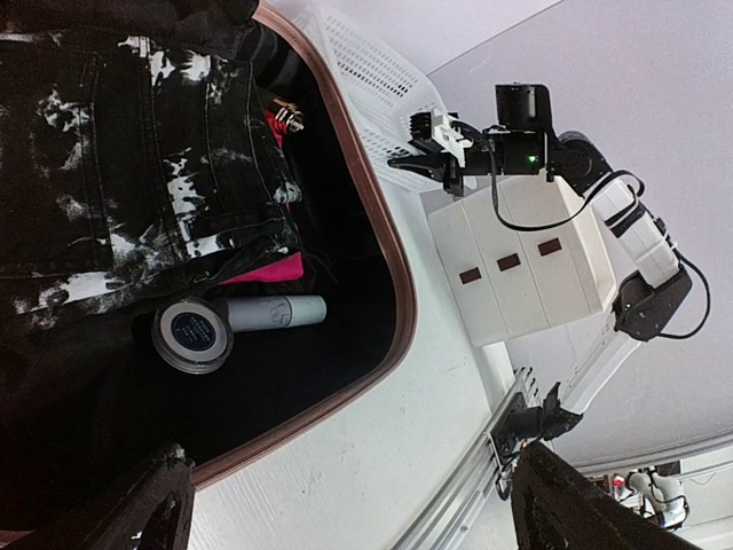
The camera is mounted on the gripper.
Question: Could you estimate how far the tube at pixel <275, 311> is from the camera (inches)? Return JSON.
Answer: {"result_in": 13.6}

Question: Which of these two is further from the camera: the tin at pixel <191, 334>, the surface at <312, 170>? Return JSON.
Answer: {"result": "surface at <312, 170>"}

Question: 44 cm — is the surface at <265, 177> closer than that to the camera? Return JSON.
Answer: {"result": true}

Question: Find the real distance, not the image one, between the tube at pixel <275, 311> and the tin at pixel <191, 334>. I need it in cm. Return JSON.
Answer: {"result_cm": 9.0}

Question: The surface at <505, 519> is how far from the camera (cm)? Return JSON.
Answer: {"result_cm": 58.7}

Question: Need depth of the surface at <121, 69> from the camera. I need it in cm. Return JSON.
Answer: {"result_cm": 22.0}

